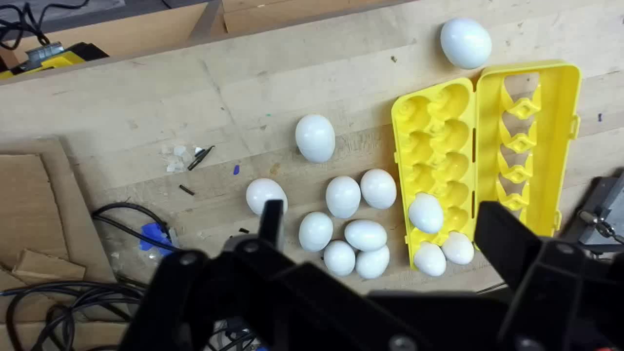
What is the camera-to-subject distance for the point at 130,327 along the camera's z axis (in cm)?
8.1

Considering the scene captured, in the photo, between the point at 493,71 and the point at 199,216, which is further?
the point at 199,216

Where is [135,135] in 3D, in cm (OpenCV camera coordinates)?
(-19.8, -4.6, 39.8)

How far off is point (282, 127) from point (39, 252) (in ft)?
1.083

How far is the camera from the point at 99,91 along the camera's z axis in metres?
0.368

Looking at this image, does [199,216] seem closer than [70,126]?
No

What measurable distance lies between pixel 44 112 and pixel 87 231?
0.147 meters

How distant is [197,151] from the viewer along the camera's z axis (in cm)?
42.2

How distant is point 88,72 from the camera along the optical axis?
35.8cm

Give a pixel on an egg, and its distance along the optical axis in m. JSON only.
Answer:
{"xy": [458, 248], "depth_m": 0.529}

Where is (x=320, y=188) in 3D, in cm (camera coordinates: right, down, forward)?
(0.9, 1.6, 48.3)

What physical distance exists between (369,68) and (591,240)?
481 mm

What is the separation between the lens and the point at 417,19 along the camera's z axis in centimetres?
39.2

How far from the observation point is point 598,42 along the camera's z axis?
0.449m

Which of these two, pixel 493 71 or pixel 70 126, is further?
pixel 493 71

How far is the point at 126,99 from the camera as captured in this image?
1.239ft

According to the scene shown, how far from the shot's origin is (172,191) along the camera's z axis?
44.3 cm

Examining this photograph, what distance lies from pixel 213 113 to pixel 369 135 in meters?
0.192
